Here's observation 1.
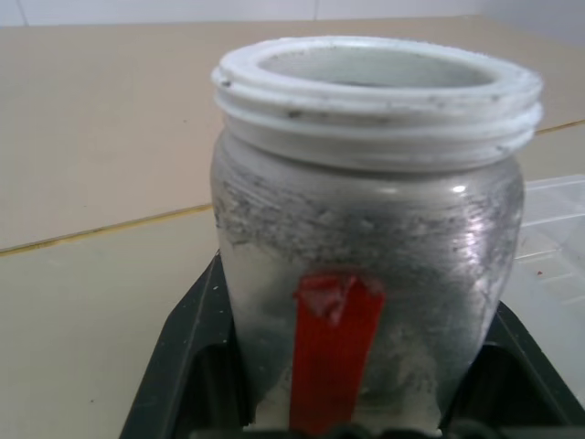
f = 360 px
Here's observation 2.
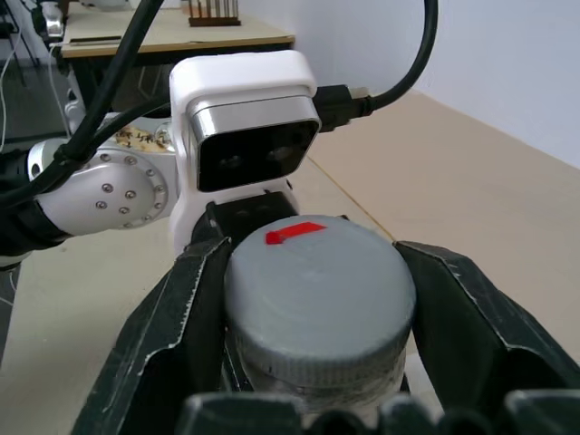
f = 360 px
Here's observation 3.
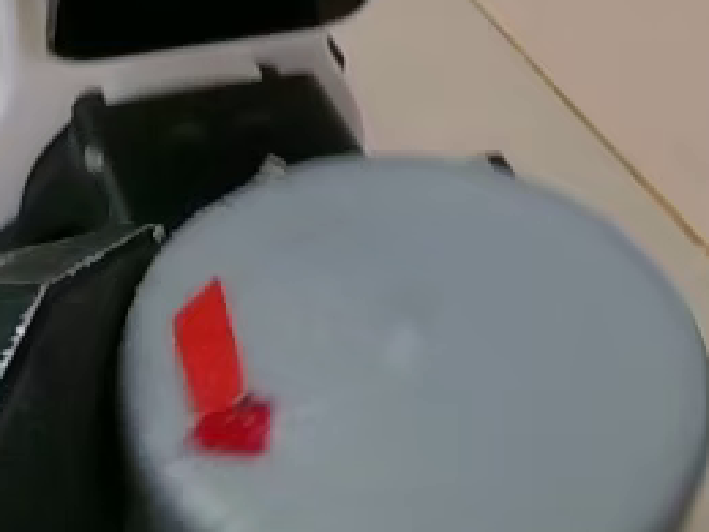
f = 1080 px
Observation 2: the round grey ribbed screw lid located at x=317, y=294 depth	0.082 m
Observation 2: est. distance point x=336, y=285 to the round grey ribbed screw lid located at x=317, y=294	0.006 m
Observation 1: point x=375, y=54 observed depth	0.067 m
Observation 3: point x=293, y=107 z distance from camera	0.146 m
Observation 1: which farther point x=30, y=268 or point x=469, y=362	point x=30, y=268
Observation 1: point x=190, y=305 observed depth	0.066 m
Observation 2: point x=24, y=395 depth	0.253 m
